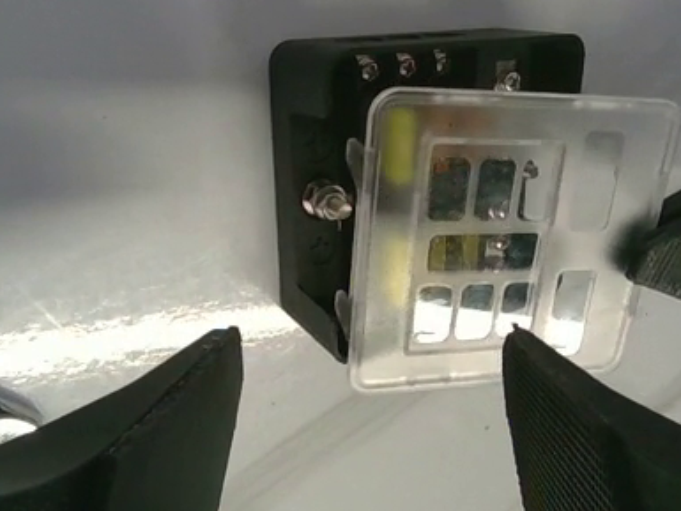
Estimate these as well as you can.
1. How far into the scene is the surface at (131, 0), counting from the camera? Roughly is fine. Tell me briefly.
The surface at (131, 0) appears at a camera distance of 166mm.
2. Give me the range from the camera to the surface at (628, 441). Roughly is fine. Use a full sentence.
The z-distance from the camera to the surface at (628, 441) is 84mm.
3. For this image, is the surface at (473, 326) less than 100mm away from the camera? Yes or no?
no
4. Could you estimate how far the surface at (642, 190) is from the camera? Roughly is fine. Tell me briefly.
The depth of the surface at (642, 190) is 185mm.
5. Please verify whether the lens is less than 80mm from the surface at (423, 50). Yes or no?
no
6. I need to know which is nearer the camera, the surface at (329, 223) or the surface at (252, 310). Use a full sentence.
Of the surface at (329, 223) and the surface at (252, 310), the camera is closer to the surface at (329, 223).
